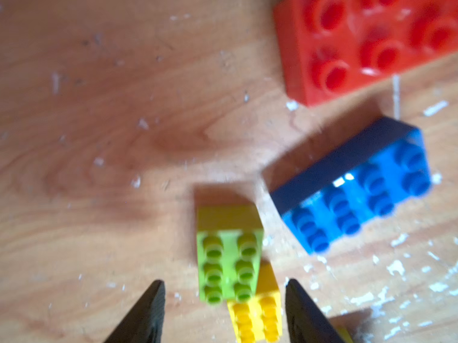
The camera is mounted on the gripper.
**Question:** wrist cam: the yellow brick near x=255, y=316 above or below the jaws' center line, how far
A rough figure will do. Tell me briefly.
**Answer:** Approximately 40 mm down.

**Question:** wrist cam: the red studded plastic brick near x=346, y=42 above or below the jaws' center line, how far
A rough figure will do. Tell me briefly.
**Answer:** Approximately 94 mm up.

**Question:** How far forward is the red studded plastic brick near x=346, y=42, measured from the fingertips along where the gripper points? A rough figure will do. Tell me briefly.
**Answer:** 11 mm ahead.

